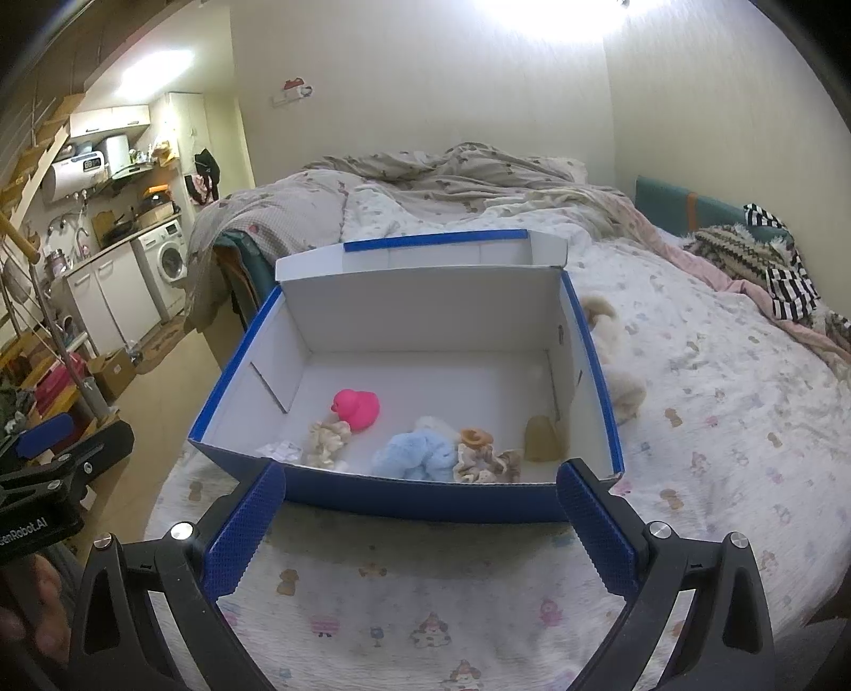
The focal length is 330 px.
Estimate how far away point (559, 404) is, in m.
0.330
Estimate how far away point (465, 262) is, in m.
0.540
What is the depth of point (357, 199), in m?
1.048
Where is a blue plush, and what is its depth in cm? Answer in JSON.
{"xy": [424, 454], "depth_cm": 27.0}
